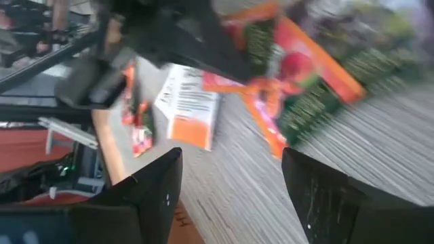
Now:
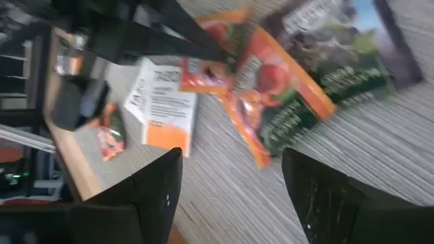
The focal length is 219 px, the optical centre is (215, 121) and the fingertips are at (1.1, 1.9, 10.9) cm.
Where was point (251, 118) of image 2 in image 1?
[271, 108]
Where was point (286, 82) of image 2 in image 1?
[309, 68]
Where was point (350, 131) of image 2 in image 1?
[380, 119]
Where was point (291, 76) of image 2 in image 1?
[315, 62]
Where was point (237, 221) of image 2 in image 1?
[252, 219]
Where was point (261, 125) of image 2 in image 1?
[281, 114]
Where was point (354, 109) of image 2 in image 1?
[384, 94]
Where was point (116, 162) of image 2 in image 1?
[144, 158]
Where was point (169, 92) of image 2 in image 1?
[196, 87]
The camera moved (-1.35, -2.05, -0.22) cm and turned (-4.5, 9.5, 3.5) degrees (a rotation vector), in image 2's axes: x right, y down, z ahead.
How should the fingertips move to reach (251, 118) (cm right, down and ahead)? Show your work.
In image 1: (271, 108)
Lens distortion: small
Without the rotation = (271, 108) rotated by (4.5, -9.5, -3.5) degrees = (232, 89)
Disparity in y = 89 - 118 = -29 px
Pixels from centre = 89 - 121 = -32 px
Depth = (focal length * move down - pixels from centre * move ahead) / disparity = (219 * (-2.05) - (-32) * (-0.22)) / (-29) = (-448.95 - 7.04) / (-29) = -455.99 / (-29) = 15.7 cm
Right of the camera = (x - centre x) * depth / focal length = (251 - 215) * 15.7 / 219 = 2.6 cm
Down from the camera = (y - centre y) * depth / focal length = (118 - 121) * 15.7 / 219 = -0.2 cm
From the fingertips = (right, down, depth) - fingertips = (2.6, -0.2, 15.7) - (1.1, 1.9, 10.9) = (1.5, -2.1, 4.8) cm
Between the fingers? no
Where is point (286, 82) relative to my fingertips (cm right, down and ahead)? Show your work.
In image 1: (309, 68)
Lens distortion: small
Without the rotation = (309, 68) rotated by (4.5, -9.5, -3.5) degrees = (266, 48)
Disparity in y = 48 - 82 = -34 px
Pixels from centre = 48 - 121 = -73 px
Depth = (focal length * move down - pixels from centre * move ahead) / disparity = (219 * (-2.05) - (-73) * (-0.22)) / (-34) = (-448.95 - 16.06) / (-34) = -465.01 / (-34) = 13.7 cm
Right of the camera = (x - centre x) * depth / focal length = (286 - 215) * 13.7 / 219 = 4.4 cm
Down from the camera = (y - centre y) * depth / focal length = (82 - 121) * 13.7 / 219 = -2.4 cm
From the fingertips = (right, down, depth) - fingertips = (4.4, -2.4, 13.7) - (1.1, 1.9, 10.9) = (3.3, -4.3, 2.8) cm
Between the fingers? no
